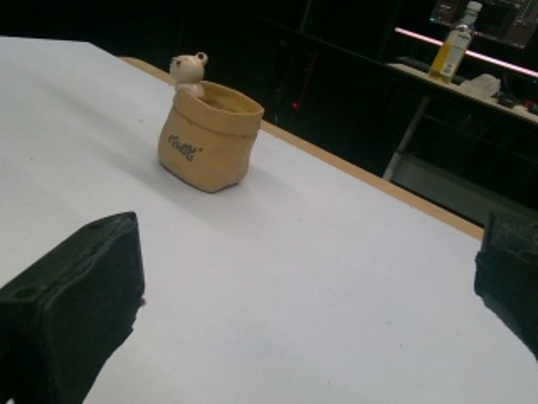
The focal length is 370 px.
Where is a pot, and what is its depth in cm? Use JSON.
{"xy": [209, 143], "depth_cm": 30.2}
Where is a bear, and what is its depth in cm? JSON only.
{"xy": [190, 71], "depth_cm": 29.6}
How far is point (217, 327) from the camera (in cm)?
20.4
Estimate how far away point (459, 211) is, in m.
1.65
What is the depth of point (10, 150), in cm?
29.1
